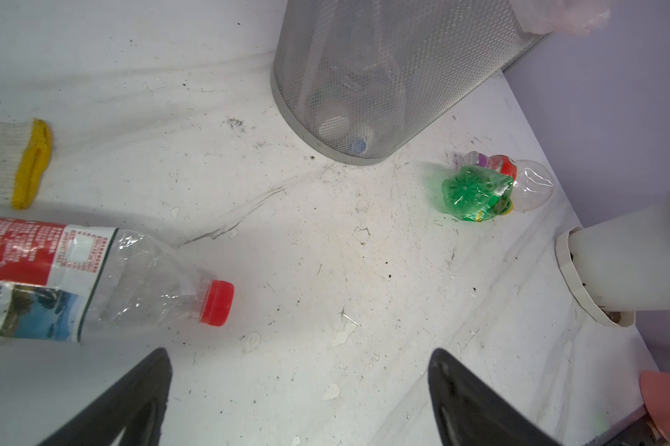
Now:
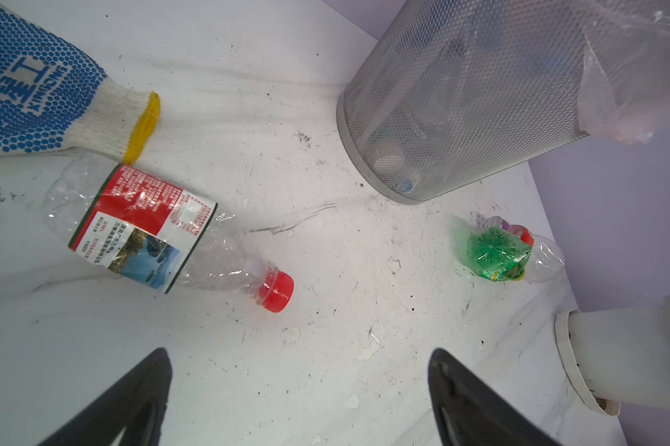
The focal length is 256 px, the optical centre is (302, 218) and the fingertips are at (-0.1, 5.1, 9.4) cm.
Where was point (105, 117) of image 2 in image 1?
out of view
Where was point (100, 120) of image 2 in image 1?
out of view
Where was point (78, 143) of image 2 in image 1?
out of view
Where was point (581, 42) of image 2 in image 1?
out of view
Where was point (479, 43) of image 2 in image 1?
out of view
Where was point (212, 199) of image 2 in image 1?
[119, 224]
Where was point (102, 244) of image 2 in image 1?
out of view
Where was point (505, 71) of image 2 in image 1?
out of view
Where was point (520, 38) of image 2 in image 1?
out of view
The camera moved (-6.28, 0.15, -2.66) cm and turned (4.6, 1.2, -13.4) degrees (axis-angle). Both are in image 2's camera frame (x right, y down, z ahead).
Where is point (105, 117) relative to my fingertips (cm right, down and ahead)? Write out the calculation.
In image 1: out of view, so can't triangulate
Depth by eye ≈ 21.6 cm
Right of the camera ≈ -16.6 cm
Down from the camera ≈ -8.0 cm
Offset = (right, down, depth) − fingertips = (-16.6, -8.0, 21.6) − (-0.1, 5.1, 9.4) = (-16.5, -13.1, 12.2) cm
Between the fingers? no
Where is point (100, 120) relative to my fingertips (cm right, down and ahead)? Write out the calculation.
In image 1: out of view, so can't triangulate
Depth by eye ≈ 21.3 cm
Right of the camera ≈ -16.8 cm
Down from the camera ≈ -7.6 cm
Offset = (right, down, depth) − fingertips = (-16.8, -7.6, 21.3) − (-0.1, 5.1, 9.4) = (-16.7, -12.7, 11.9) cm
Between the fingers? no
